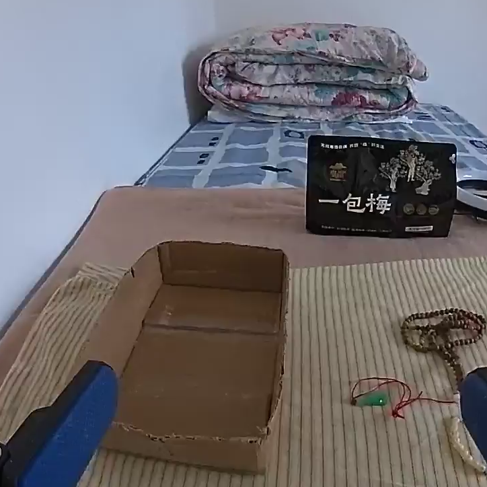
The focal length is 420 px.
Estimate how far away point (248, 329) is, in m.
0.445
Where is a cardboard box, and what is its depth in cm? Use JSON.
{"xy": [191, 330], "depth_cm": 44.2}
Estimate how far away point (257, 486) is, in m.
0.293
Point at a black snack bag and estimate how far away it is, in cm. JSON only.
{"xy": [382, 188], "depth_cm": 61.5}
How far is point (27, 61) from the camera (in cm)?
46.0
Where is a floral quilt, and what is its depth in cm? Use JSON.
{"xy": [307, 69], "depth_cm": 124.3}
